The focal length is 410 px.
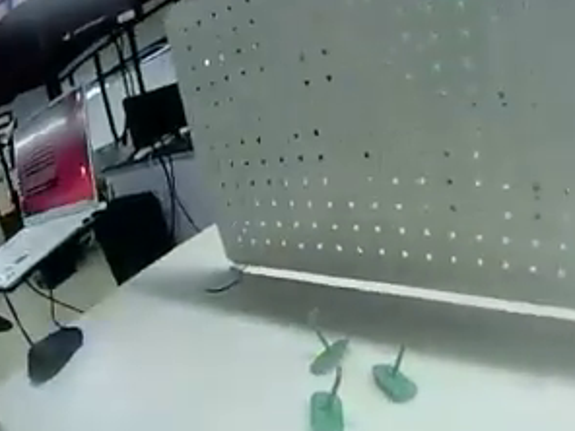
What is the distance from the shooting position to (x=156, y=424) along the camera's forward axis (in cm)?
32.2

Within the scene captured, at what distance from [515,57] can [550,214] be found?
132 mm

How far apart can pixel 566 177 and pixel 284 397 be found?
29.3 cm

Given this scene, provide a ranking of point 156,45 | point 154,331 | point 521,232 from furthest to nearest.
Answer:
point 156,45
point 154,331
point 521,232

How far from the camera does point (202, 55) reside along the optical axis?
45.1cm

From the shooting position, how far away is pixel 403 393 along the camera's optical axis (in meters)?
0.282

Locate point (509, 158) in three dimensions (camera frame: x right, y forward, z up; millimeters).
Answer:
(174, 296, 53)

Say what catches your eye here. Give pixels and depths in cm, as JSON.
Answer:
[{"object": "red screen", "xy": [59, 154], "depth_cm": 75.9}]

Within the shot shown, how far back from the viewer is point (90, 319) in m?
0.565

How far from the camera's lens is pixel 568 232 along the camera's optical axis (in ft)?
0.927

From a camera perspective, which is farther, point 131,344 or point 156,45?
point 156,45

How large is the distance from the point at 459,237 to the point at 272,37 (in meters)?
0.266

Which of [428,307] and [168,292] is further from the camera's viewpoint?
[168,292]

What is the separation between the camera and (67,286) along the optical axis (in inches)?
124.94

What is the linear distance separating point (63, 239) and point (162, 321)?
11.76 inches

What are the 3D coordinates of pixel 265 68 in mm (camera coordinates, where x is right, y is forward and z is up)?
(-27, 409, 153)

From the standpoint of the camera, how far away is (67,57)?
0.644 meters

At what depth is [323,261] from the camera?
46.6cm
